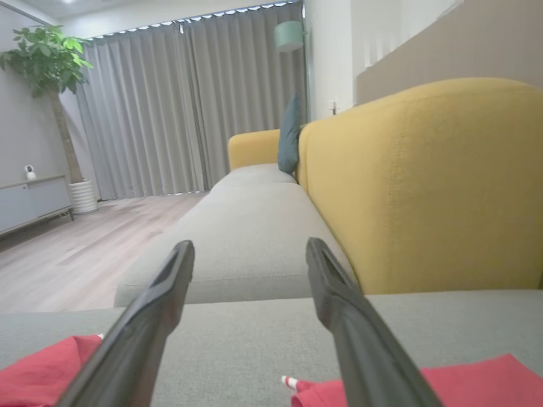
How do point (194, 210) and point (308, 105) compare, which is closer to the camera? Point (194, 210) is closer to the camera.
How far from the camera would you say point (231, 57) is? Depth: 11.4 ft.
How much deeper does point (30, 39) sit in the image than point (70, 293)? Just about 4.7 ft.
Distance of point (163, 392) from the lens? I'd say 0.8 ft.
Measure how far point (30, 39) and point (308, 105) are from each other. Best guess: 10.0 ft.
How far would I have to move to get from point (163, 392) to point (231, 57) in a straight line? ~12.5 ft
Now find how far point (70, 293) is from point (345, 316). Around 5.2 ft.
